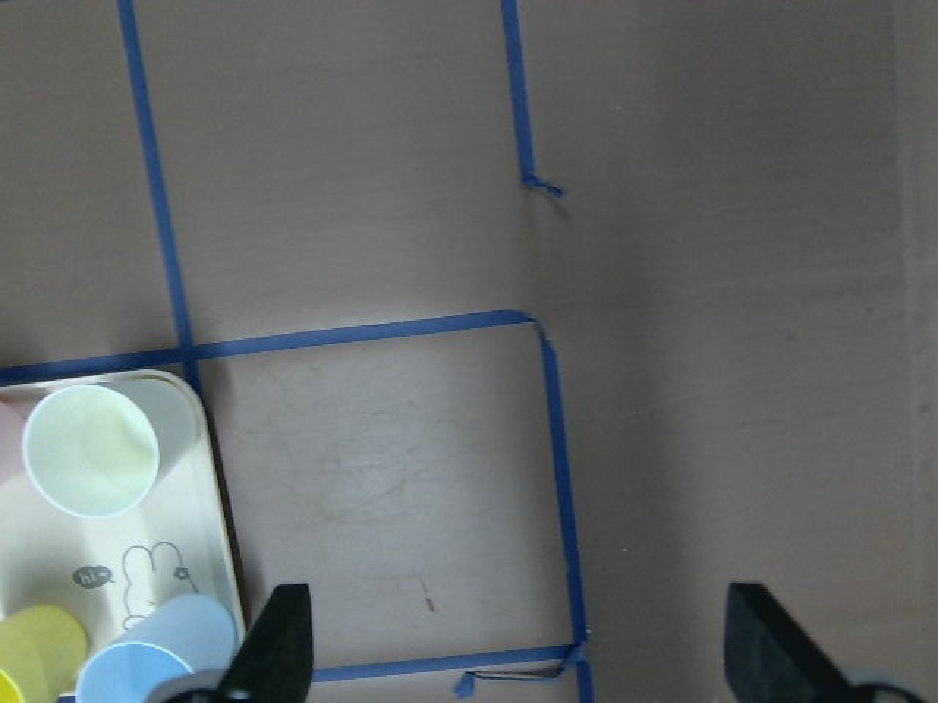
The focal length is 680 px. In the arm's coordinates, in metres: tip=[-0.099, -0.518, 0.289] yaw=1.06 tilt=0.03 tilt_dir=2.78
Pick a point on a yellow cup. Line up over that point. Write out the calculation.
Yellow cup: pixel (44, 643)
Going straight down, the gripper lands at: (497, 405)
Error right in the picture ≈ -0.295 m
Error up in the picture ≈ -0.141 m
Picture right, in the arm's axes = (cos(yaw), sin(yaw)) = (cos(1.06), sin(1.06)) = (0.489, 0.872)
Picture up, in the arm's axes = (-sin(yaw), cos(yaw)) = (-0.872, 0.489)
Move = error right × picture right + error up × picture up = -0.295 × (0.489, 0.872) + (-0.141) × (-0.872, 0.489) = (-0.021, -0.326) m
Goal = tip + move = (-0.099, -0.518) + (-0.021, -0.326) = (-0.120, -0.844) m
Distance to move = √((-0.021)² + (-0.326)²) = 0.327 m
Lined up before the move (within 0.02 m)? 0.327 ≥ 0.02, so no
